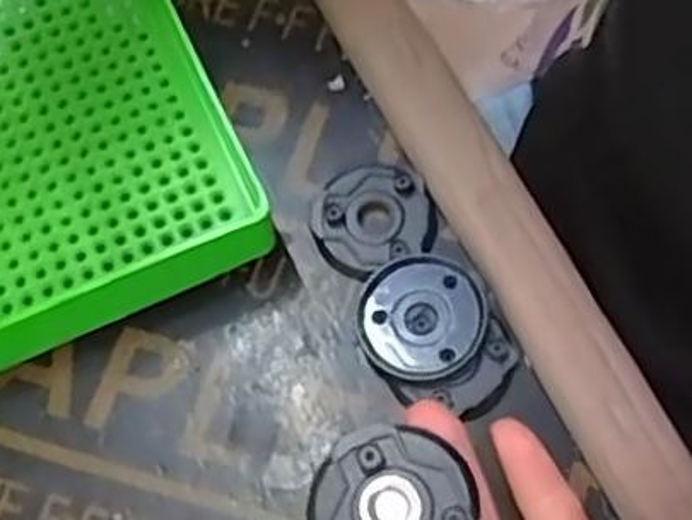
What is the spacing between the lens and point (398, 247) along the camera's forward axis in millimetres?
346

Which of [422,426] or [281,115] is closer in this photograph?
[422,426]

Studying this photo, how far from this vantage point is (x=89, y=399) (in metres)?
0.338

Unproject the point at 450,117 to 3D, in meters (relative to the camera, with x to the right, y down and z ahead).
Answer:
(0.037, -0.050, 0.357)

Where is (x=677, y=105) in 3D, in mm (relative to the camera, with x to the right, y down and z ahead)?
(93, -44, 283)

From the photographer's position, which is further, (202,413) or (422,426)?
(202,413)

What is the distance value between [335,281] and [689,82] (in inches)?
5.22

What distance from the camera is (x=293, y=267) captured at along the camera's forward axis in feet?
1.155

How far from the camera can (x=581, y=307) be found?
0.325 m

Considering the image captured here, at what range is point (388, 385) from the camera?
0.334 m

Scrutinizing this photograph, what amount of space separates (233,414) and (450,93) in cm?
13.5

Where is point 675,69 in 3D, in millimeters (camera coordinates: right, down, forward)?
(91, -53, 277)

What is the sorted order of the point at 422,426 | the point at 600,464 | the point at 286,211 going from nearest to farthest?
the point at 422,426 → the point at 600,464 → the point at 286,211

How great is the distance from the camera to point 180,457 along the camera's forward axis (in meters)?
0.330

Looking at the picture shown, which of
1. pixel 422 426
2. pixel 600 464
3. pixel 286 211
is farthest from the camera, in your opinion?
pixel 286 211

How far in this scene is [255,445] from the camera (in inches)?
12.98

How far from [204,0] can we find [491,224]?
143 millimetres

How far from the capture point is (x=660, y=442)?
0.311 metres

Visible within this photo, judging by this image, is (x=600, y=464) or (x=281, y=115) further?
(x=281, y=115)

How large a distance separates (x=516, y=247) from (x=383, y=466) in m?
0.110

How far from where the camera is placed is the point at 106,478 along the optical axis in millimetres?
328

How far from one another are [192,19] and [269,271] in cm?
10.7

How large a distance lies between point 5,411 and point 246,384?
3.07 inches
